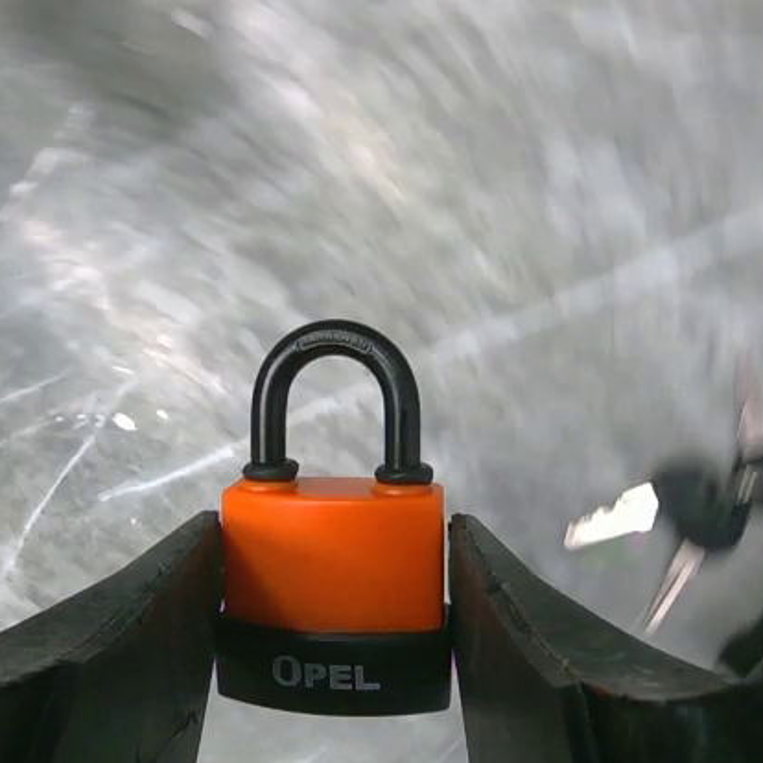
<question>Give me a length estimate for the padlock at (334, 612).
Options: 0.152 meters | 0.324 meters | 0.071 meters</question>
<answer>0.071 meters</answer>
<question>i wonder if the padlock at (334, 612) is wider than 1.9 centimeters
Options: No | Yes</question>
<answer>Yes</answer>
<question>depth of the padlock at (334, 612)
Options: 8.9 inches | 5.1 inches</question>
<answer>5.1 inches</answer>
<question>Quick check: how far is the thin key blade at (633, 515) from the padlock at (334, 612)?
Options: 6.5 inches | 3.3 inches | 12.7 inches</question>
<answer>6.5 inches</answer>
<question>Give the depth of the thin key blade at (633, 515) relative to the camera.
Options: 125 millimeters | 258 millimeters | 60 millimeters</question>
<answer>258 millimeters</answer>
